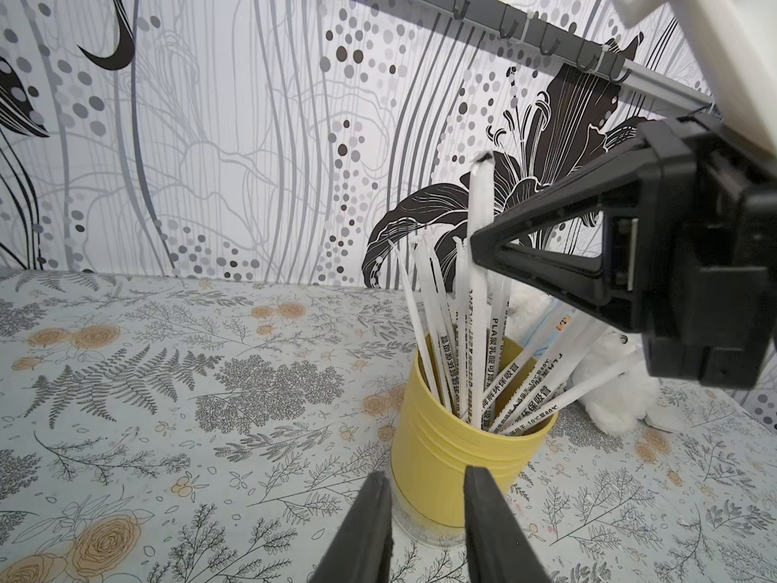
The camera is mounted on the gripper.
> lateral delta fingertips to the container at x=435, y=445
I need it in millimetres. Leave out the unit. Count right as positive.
8
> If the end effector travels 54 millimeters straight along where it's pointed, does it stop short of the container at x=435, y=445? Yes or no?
yes
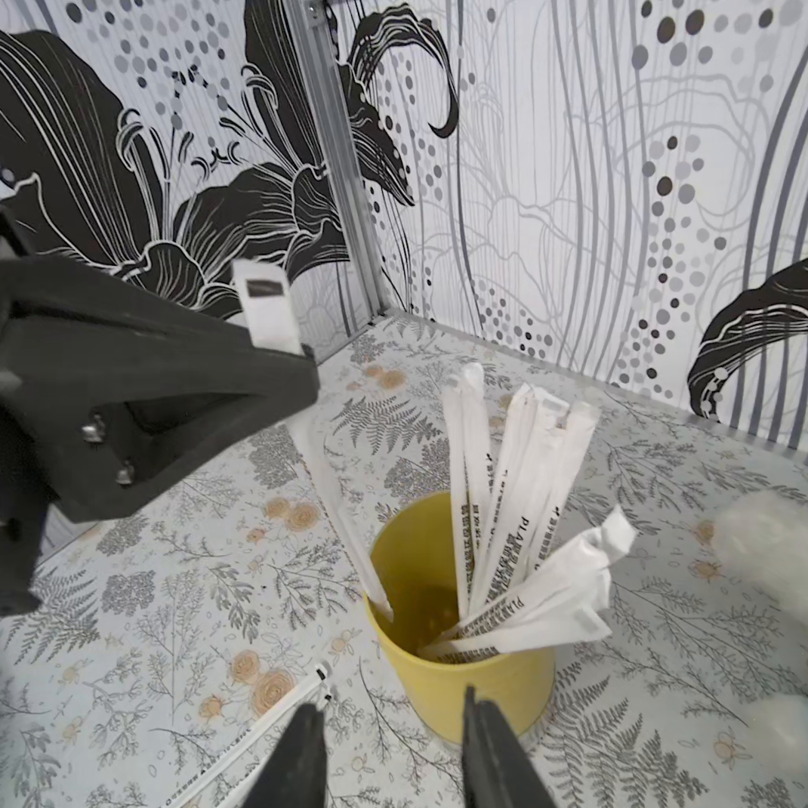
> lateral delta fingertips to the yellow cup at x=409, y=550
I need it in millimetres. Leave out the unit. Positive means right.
8
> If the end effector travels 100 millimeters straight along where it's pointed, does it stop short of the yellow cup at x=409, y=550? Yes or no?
yes
